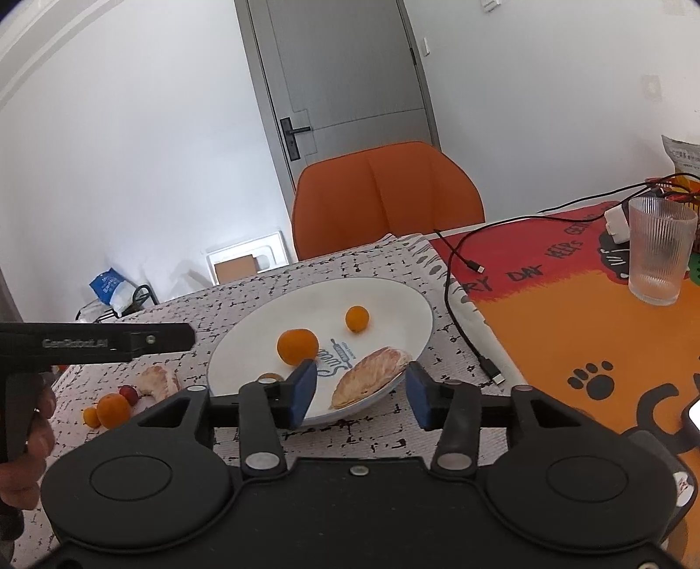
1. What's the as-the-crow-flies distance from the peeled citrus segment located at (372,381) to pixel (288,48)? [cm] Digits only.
176.9
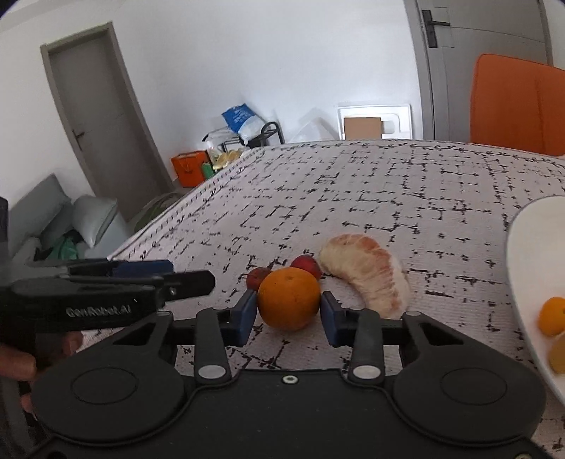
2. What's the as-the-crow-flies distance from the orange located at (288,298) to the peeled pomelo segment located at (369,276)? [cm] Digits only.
7.3
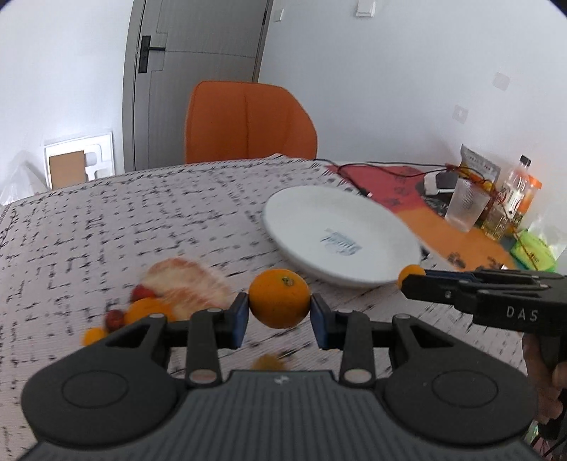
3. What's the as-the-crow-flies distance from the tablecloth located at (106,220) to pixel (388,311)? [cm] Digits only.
36.7
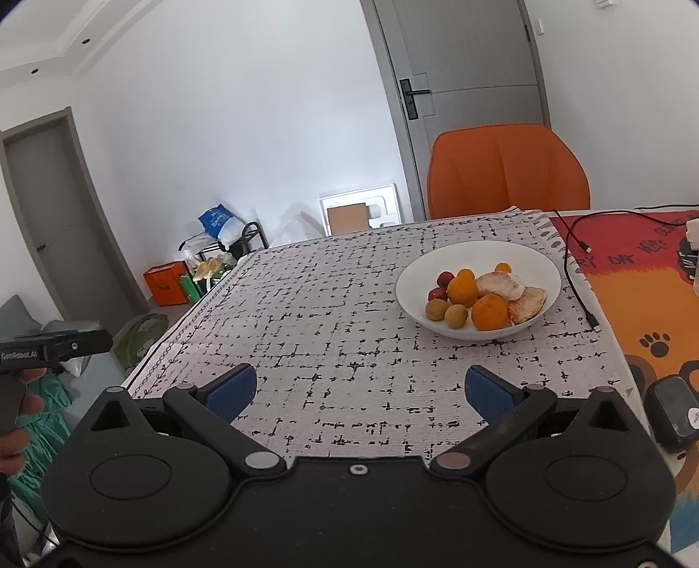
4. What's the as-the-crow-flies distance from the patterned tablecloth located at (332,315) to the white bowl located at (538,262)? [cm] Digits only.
29.0
